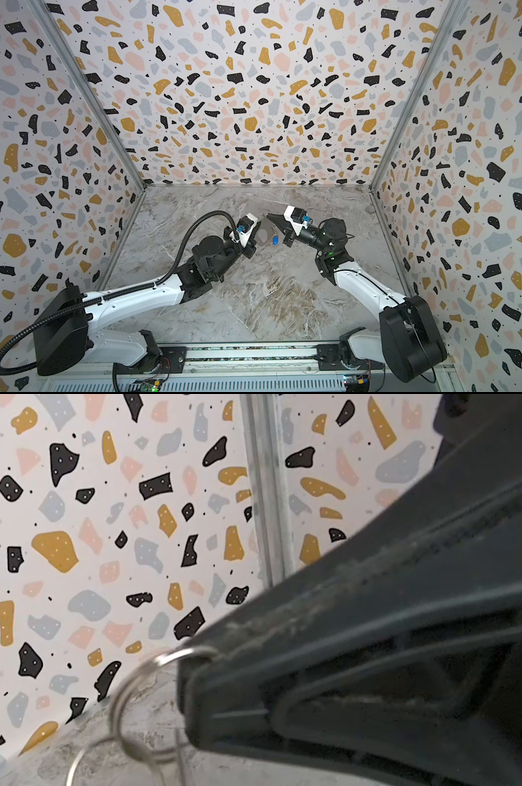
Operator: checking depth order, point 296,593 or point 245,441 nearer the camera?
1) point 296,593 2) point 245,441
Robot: 1
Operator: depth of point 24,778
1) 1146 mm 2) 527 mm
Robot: 2
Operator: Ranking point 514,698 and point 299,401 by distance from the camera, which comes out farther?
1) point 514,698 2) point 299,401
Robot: 2
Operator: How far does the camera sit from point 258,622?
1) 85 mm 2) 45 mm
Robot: 1
